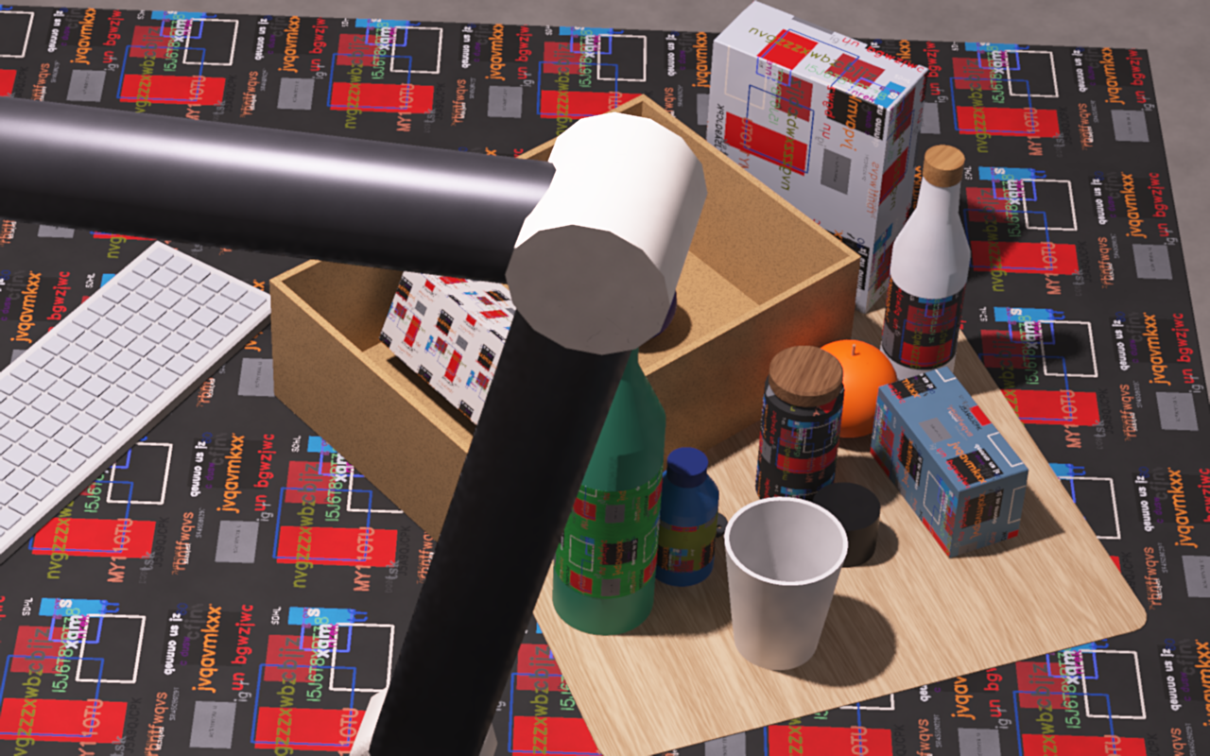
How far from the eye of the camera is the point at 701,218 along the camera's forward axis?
275.4cm

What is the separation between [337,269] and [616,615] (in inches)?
14.51

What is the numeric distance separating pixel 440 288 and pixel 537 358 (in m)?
0.73

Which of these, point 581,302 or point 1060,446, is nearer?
point 581,302

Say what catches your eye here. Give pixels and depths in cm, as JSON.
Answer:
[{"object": "bottle", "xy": [928, 273], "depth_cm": 257.1}, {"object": "cylinder", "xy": [853, 518], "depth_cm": 251.2}]

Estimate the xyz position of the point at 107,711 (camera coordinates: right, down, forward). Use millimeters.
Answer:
(-357, 239, 2398)

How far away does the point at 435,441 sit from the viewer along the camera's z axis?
2465 mm

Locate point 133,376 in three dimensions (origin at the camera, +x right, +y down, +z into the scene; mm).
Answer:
(-371, -1, 2632)

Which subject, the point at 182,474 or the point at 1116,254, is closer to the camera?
the point at 182,474

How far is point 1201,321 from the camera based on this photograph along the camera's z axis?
410.8cm

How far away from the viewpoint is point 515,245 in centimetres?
183.1

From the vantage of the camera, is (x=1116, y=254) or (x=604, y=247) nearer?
(x=604, y=247)

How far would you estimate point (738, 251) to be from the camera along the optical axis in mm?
2732

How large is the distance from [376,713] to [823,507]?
0.46m

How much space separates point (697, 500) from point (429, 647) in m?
0.43

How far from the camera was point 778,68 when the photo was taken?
2.64 meters

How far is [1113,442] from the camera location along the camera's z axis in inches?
104.12

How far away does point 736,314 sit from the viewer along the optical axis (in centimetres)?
273.4
